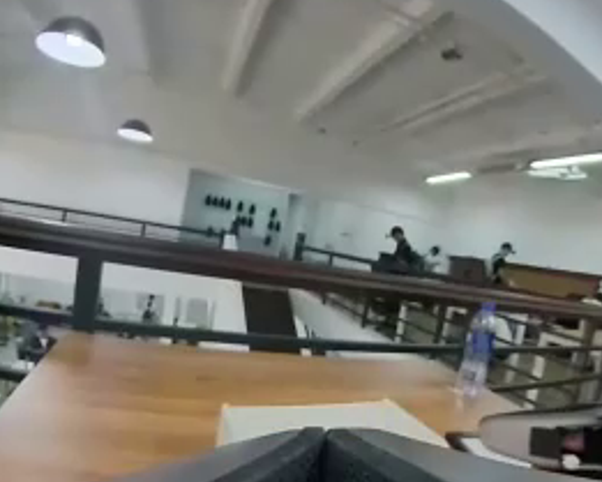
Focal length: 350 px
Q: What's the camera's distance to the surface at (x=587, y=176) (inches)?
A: Relative to the camera, the surface at (x=587, y=176) sits at a depth of 162.6in.
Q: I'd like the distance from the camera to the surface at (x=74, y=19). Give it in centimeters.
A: The surface at (x=74, y=19) appears at a camera distance of 196.9cm.
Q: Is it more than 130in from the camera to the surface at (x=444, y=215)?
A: yes
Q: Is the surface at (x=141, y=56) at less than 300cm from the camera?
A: no
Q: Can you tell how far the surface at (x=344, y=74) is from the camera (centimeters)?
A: The distance between the lens and the surface at (x=344, y=74) is 453.5cm.
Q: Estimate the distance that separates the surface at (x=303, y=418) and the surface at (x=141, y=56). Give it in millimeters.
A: The surface at (x=303, y=418) and the surface at (x=141, y=56) are 5771mm apart.
